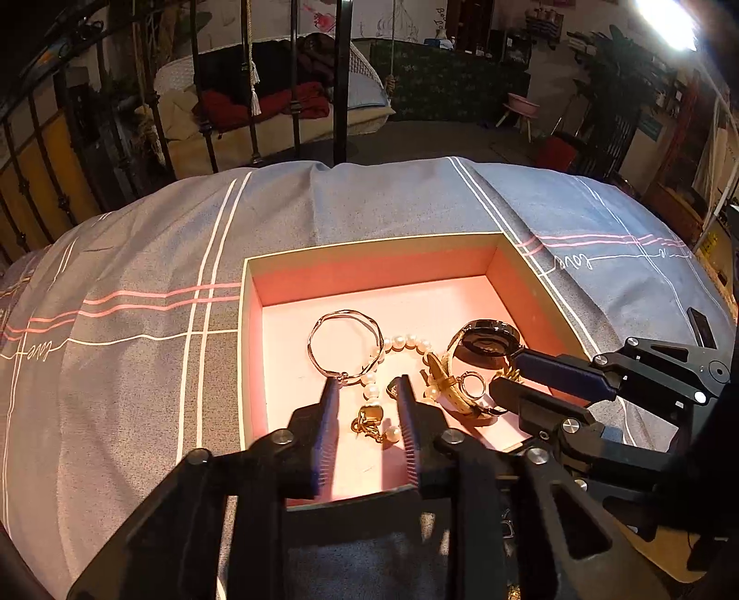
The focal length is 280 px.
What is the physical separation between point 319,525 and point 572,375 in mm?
150

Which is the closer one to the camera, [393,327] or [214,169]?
[393,327]

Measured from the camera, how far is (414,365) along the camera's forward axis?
0.604ft

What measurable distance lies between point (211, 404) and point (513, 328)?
0.20m

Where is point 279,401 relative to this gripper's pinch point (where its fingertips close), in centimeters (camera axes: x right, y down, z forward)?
(-5.5, 2.1, 3.3)

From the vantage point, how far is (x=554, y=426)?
0.09 m

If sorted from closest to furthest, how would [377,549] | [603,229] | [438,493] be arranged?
[438,493] → [377,549] → [603,229]

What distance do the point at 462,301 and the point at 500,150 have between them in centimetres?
219.1

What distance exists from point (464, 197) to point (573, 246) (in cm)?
14.7

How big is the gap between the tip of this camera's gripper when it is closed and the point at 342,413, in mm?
45

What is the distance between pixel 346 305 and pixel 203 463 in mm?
158

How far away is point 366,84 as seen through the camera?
1.06 m

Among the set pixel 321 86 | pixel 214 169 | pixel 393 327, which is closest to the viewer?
pixel 393 327

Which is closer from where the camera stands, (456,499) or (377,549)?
(456,499)

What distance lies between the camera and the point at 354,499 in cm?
13.0

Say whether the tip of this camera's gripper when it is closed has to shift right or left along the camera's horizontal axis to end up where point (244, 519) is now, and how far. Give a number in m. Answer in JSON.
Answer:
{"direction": "left", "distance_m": 0.027}

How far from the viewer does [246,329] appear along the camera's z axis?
5.82 inches

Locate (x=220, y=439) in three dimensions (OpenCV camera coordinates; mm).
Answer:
(-89, 77, 141)

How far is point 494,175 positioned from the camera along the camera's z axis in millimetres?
357

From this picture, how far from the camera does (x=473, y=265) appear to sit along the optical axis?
226 millimetres

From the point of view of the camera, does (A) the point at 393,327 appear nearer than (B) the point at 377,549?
No

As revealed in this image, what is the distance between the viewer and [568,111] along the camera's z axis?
169.0 cm

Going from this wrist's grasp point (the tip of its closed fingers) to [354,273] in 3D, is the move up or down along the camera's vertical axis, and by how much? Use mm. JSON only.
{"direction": "up", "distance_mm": 62}

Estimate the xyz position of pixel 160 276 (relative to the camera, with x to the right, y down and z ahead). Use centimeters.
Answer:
(-19.0, -3.2, 20.5)

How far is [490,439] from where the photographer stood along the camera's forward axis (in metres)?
0.15

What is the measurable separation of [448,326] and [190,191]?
331 mm

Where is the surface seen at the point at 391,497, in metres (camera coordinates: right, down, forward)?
(0.012, 0.101, 0.130)
